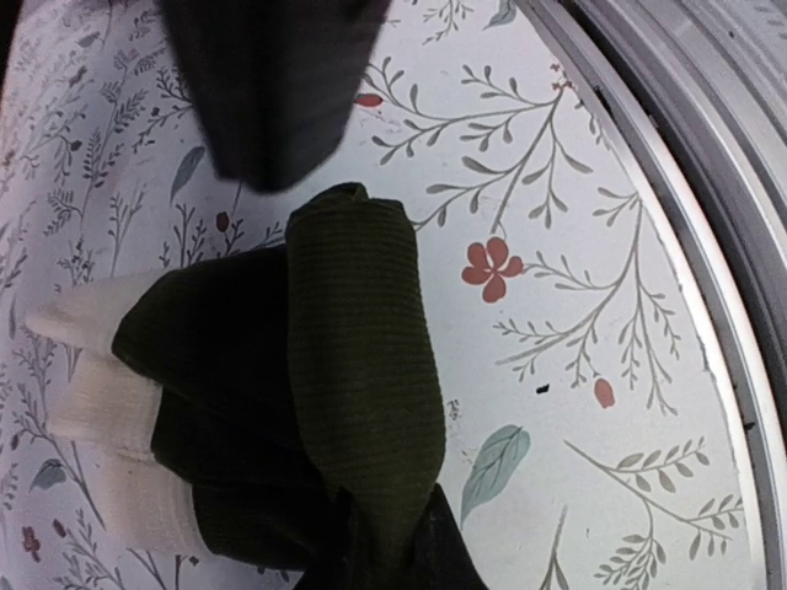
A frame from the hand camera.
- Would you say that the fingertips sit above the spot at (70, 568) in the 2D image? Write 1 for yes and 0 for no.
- 1
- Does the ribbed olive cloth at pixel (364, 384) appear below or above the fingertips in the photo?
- above
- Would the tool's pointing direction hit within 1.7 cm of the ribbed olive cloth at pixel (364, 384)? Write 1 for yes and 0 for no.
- 0
